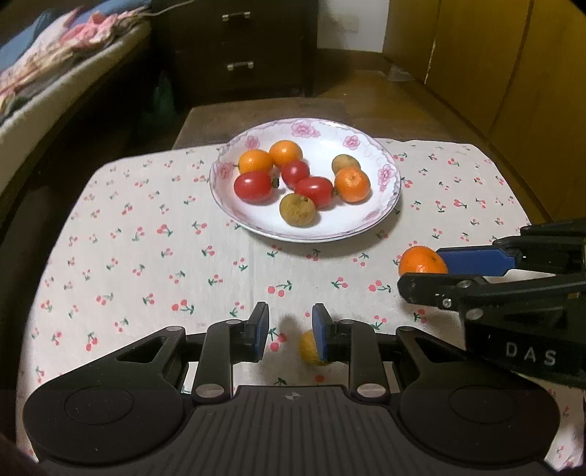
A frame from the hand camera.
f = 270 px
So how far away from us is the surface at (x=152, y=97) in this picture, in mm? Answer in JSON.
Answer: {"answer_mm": 708}
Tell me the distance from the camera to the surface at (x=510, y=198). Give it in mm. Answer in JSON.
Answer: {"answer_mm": 277}
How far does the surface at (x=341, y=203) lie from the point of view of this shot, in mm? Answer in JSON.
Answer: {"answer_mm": 262}
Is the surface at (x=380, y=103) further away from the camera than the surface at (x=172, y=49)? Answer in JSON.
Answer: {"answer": true}
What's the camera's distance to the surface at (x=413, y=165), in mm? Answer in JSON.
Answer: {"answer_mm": 306}
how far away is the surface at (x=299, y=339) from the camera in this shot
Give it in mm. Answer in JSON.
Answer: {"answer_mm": 193}
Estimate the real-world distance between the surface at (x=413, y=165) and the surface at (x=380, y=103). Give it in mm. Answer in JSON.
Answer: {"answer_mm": 843}
